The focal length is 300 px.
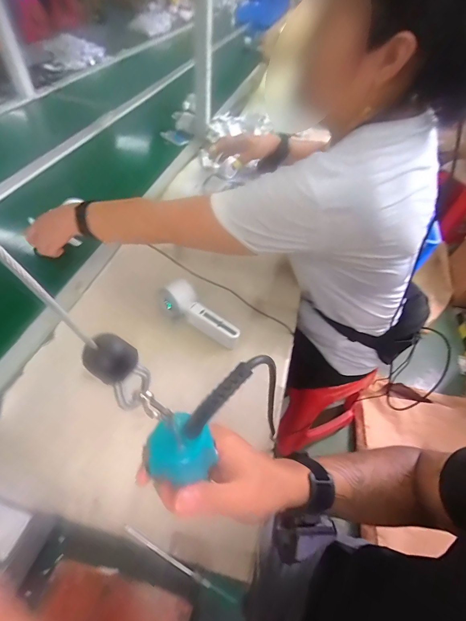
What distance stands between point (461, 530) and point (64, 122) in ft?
5.435

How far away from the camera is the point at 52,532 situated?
347 millimetres

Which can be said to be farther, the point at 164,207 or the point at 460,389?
the point at 460,389

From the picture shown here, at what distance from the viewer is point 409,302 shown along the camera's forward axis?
0.716 metres

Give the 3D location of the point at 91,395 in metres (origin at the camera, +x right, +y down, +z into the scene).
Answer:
(-0.208, 0.125, 0.444)

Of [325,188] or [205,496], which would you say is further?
[325,188]

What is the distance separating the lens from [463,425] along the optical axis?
1.149 metres

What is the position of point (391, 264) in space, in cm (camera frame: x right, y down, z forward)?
(26.6, -7.7, 50.7)

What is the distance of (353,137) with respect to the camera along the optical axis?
1.317ft

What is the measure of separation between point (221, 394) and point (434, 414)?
4.365ft

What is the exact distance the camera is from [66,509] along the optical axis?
35.9cm

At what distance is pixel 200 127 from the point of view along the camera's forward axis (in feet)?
3.285

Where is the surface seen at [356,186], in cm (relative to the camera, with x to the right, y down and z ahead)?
(16.7, -16.7, 40.9)

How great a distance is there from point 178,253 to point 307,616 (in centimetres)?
63.9

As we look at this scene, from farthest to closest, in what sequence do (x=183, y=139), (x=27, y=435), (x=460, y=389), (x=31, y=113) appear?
(x=460, y=389), (x=31, y=113), (x=183, y=139), (x=27, y=435)

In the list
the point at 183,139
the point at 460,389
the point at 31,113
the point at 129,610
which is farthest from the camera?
the point at 460,389

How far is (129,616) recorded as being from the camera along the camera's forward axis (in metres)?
0.291

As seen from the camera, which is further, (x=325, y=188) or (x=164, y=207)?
(x=164, y=207)

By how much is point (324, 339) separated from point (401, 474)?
34.8cm

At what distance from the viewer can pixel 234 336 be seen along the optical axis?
0.498 metres

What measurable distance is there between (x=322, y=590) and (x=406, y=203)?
62.6cm

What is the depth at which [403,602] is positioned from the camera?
46.7 cm

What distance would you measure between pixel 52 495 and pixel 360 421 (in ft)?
3.434
